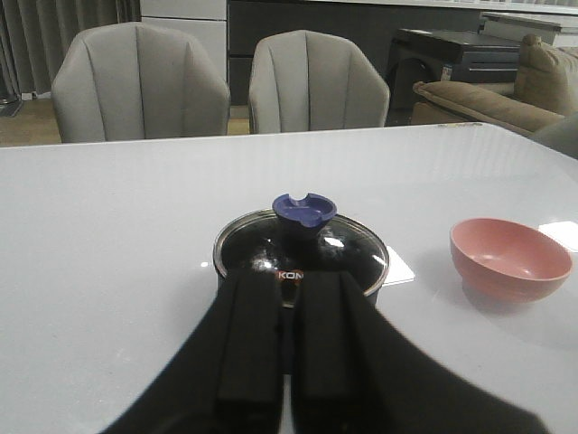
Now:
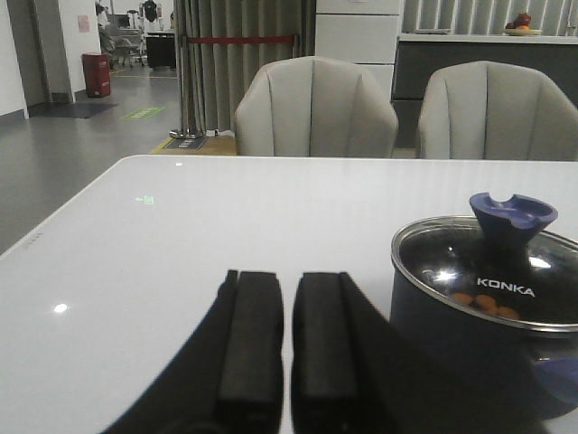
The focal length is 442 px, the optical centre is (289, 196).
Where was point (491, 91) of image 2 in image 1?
[311, 60]
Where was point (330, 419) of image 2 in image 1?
on the gripper
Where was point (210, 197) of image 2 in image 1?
[30, 198]
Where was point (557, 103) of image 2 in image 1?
[364, 71]
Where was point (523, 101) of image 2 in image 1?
[338, 69]
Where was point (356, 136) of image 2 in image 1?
[190, 107]
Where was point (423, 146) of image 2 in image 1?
[255, 116]
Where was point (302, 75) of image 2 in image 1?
[126, 44]
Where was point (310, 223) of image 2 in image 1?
[143, 217]
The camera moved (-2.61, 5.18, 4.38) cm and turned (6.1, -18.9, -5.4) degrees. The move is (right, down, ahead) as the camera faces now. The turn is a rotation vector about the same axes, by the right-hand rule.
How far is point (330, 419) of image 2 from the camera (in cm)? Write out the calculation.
Same point in image 1: it moves with the camera, so can't triangulate
Depth ~ 7.8 cm
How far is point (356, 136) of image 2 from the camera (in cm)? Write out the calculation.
Same point in image 1: (190, 107)
Lens distortion: small
Corrected for the turn = (190, 107) rotated by (-6.1, 18.9, 5.4) degrees = (344, 155)
Disparity in y = 155 - 136 = 19 px
Pixels from centre = 155 - 196 = -41 px
Depth = (focal length * move down - pixels from centre * move ahead) / disparity = (442 * 5.18 - (-41) * 4.38) / 19 = (2289.56 - (-179.58)) / 19 = 2469.14 / 19 = 130.0 cm
